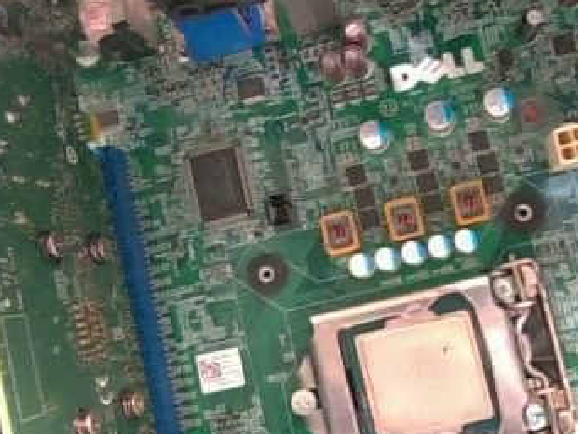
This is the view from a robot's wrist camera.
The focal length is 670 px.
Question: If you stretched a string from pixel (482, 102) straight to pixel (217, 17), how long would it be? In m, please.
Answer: 0.08 m

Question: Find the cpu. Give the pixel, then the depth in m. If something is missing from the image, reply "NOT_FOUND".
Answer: (425, 382), 0.18 m

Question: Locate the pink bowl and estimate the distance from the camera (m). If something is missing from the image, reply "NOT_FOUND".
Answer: NOT_FOUND

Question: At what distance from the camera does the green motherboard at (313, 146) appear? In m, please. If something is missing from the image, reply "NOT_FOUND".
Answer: 0.20 m

